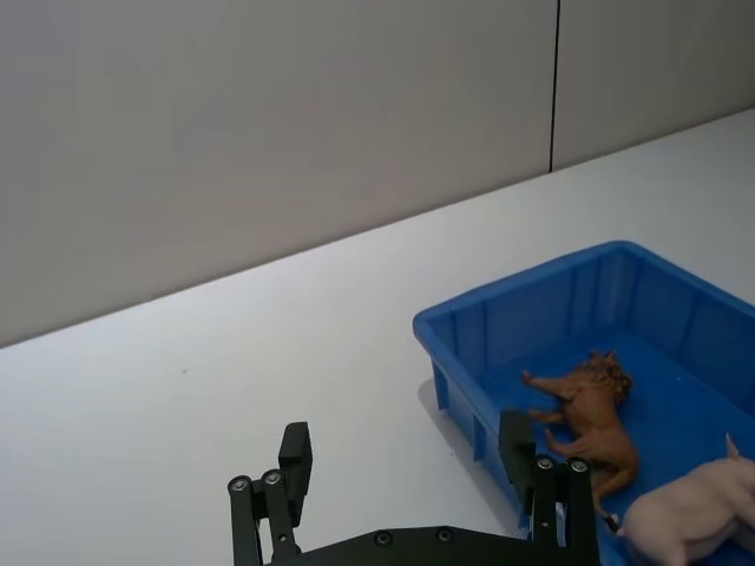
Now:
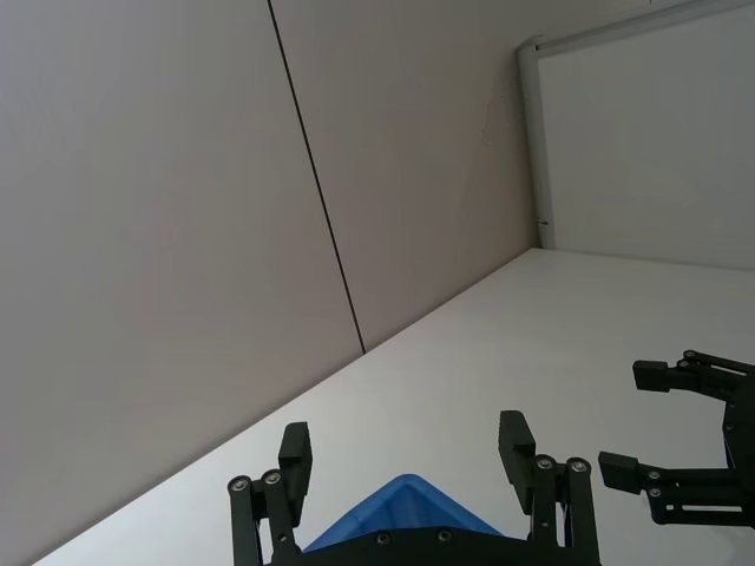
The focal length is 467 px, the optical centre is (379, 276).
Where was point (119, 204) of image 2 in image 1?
out of view
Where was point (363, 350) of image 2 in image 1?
[550, 168]
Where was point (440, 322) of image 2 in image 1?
[638, 158]
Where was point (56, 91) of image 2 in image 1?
out of view
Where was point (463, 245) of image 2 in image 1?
[688, 81]
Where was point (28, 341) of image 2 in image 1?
[281, 65]
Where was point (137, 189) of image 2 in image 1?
out of view
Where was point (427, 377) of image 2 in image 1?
[620, 200]
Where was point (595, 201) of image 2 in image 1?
out of view
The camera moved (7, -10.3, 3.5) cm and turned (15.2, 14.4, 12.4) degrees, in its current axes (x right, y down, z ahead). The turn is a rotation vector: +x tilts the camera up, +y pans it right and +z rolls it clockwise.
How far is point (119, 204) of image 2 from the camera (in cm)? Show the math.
Same point in image 1: out of view, so can't triangulate
Depth by eye ≈ 43.0 cm
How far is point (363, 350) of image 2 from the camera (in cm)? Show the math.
Same point in image 1: (550, 168)
Lens distortion: small
Corrected for the turn = (550, 168) rotated by (-15.2, -14.4, -12.4) degrees = (411, 277)
Shift in y = 277 - 350 = -73 px
Pixels from centre = 277 - 276 = 1 px
Depth = (focal length × move down - pixels from centre × move ahead) / shift = (467 × (-10.3) - 1 × 3.5) / (-73) = (-4810.1 - 3.5) / (-73) = -4813.6 / (-73) = 65.9 cm
